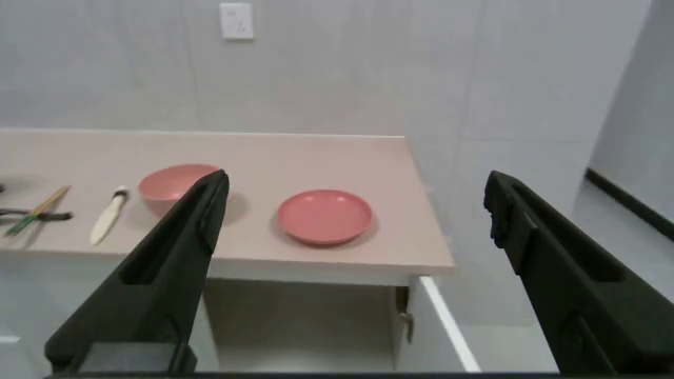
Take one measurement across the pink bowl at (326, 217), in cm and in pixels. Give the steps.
Physical size ~ 16.3 cm
Opposite edges: (278, 217), (372, 217)
Apparent size = 372 - 278 = 94 px
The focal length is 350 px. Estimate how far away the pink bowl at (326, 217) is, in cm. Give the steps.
Distance from the camera = focal length * physical size / apparent size = 350 * 16.3 / 94 = 60.7 cm
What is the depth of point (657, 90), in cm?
171.0
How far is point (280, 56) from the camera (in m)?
0.929
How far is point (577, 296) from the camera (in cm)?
7.9
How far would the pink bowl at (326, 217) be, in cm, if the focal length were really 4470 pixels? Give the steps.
Distance from the camera = focal length * physical size / apparent size = 4470 * 16.3 / 94 = 775.1 cm
